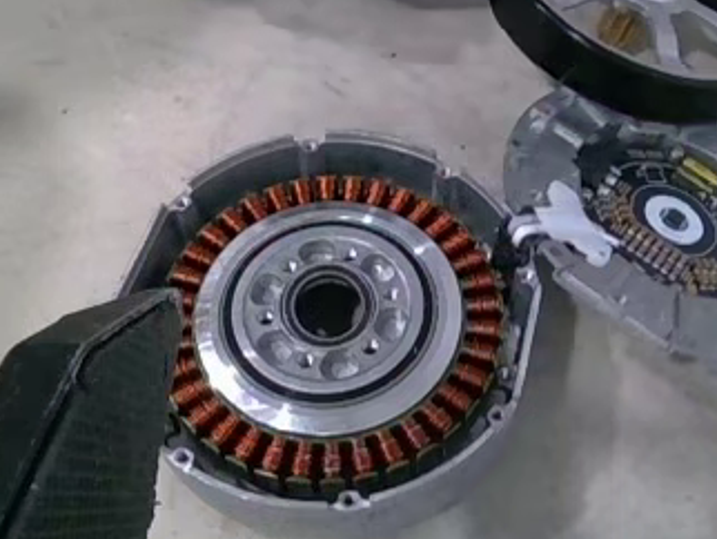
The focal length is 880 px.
How far is the motor housing at (330,317) from where the picture was taken? -> Depth: 194 millimetres.
Length of the straight line joining the spot at pixel (381,199) and the spoked rotor at (629,5)? -> That's roughly 93 millimetres.
How far does the spot at pixel (283,192) lie from the point of view of this shot? -> 210 millimetres or so.
How far is the spoked rotor at (629,5) from where the picture was taken? -> It's about 237 millimetres away.
Say the depth of the grey lid at (680,223). -> Estimated at 214 millimetres.
Estimate the camera's range to the spot at pixel (381,199). -> Looks like 209 millimetres.
